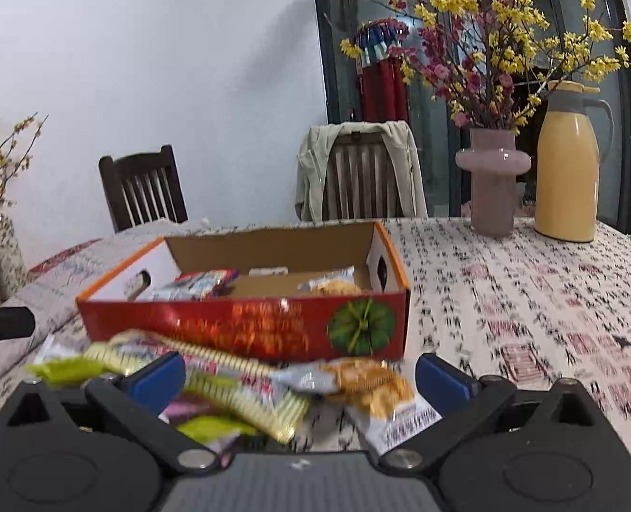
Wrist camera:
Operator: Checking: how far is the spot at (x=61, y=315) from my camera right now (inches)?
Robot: The depth is 15.3 in.
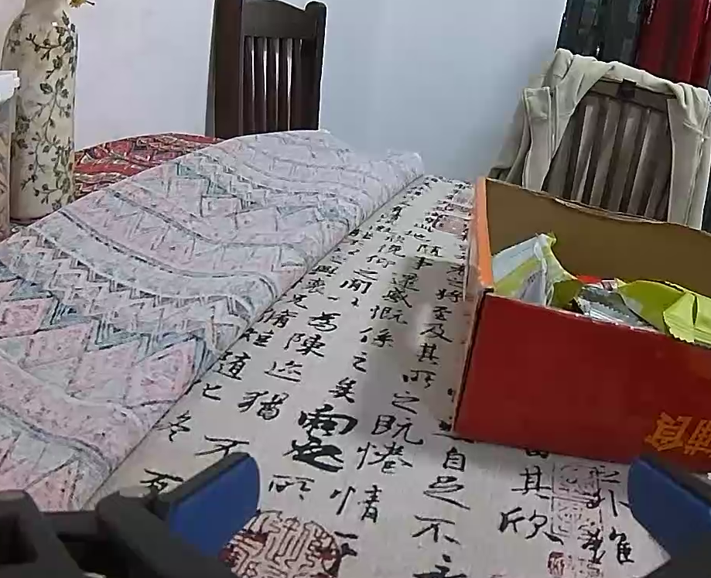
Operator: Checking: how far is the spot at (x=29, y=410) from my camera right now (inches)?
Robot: The depth is 8.4 in.
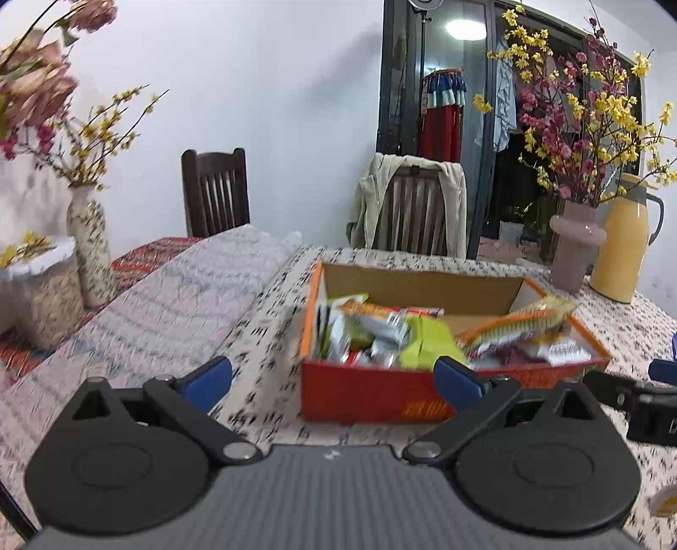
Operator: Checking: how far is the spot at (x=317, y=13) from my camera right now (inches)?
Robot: The depth is 56.5 in.
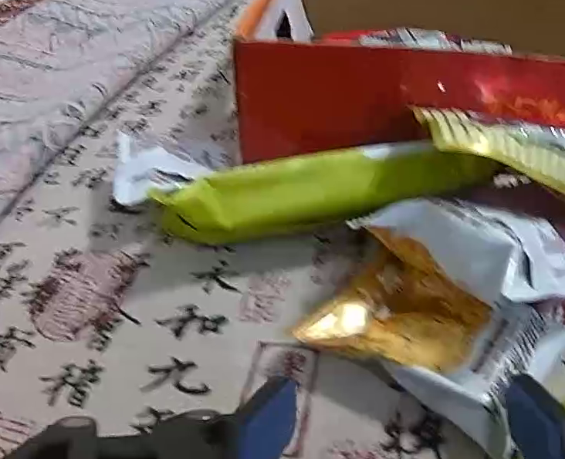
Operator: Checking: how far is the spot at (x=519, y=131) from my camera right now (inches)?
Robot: The depth is 7.0 in.
